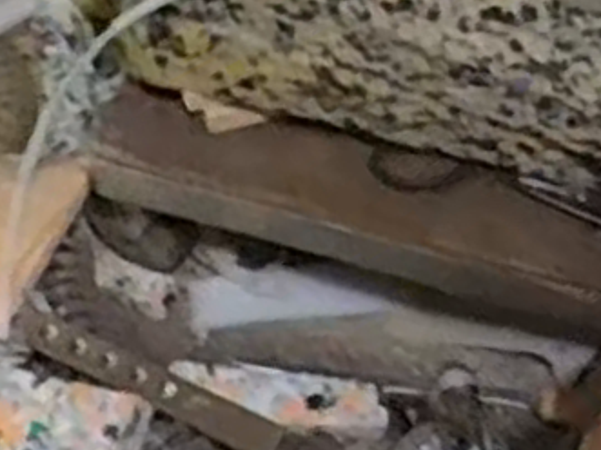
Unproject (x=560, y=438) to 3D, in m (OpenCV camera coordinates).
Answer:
(0.215, 0.177, 1.027)

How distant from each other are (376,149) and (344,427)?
0.23m

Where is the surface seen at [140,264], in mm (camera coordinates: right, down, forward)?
(-136, 33, 1094)

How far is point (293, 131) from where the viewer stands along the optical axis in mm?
954

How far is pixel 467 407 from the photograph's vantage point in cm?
79.9

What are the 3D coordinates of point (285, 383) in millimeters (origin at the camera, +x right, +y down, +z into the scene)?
(-11, 128, 1020)

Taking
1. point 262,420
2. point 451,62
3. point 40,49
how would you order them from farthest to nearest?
point 40,49, point 262,420, point 451,62

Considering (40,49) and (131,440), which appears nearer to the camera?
(131,440)

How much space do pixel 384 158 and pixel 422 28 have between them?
120 millimetres

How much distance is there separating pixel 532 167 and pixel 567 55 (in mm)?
96

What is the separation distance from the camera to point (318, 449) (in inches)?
39.98

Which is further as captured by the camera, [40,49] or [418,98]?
[40,49]

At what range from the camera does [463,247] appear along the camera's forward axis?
3.071ft

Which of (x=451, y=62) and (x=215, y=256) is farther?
(x=215, y=256)

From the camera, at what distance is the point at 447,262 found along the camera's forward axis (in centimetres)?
94.1

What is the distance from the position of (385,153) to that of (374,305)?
180mm

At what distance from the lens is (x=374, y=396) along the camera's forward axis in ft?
3.29

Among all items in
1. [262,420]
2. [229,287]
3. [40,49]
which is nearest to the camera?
[262,420]

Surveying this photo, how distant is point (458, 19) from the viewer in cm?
87.4

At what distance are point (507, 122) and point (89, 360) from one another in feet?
1.19

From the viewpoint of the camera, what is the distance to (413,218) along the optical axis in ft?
3.15

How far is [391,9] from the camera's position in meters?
0.88

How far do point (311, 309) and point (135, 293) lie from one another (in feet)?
0.50
